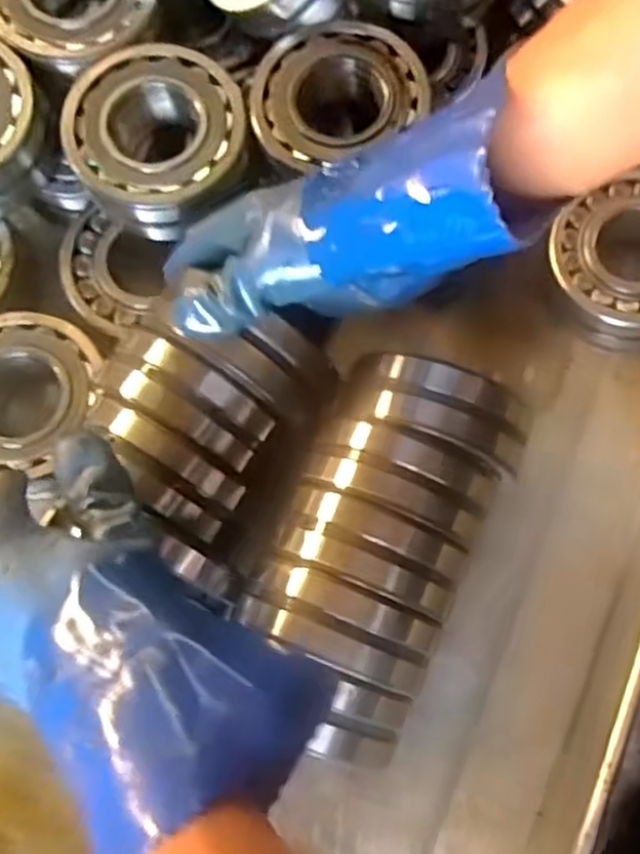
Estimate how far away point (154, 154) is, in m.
0.479
